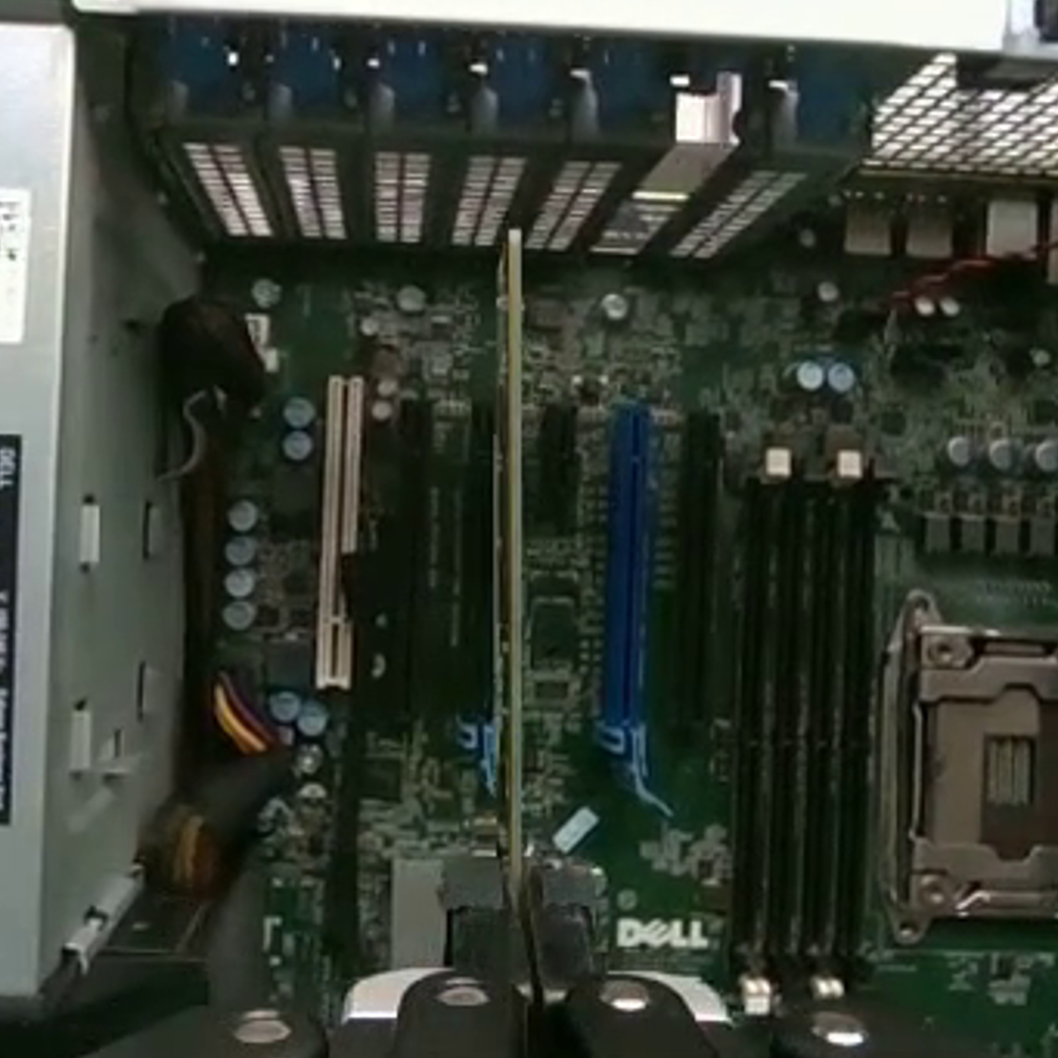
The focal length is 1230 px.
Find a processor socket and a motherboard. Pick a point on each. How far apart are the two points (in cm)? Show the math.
Processor socket: at (1009, 730), depth ≈ 35.3 cm
Motherboard: at (876, 507), depth ≈ 35.2 cm
Gap across the image ≈ 7.6 cm
Depth gap = 35.3 - 35.2 = 0.1 cm
Distance = √(gap across the image² + depth gap²) = √(7.6² + 0.1²) = 7.6 cm
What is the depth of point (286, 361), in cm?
35.0
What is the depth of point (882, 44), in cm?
20.6
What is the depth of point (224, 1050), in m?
0.095
